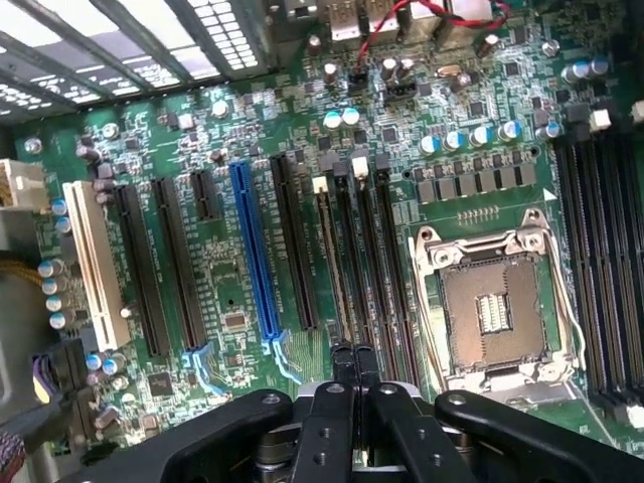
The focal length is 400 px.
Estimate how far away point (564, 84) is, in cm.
19.9
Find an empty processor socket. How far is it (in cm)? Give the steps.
Pixel: (495, 307)
Edge pixels: (485, 261), (500, 366)
Size in the image = √((500 − 485)² + (366 − 261)²) = 106 px
Actual size ≈ 5.7 cm
Depth = focal length × actual size / size in the image = 400 × 5.7 / 106 = 21.5 cm
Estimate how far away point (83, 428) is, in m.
0.201
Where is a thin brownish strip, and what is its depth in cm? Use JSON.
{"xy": [332, 264], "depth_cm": 20.4}
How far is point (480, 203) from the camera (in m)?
0.203
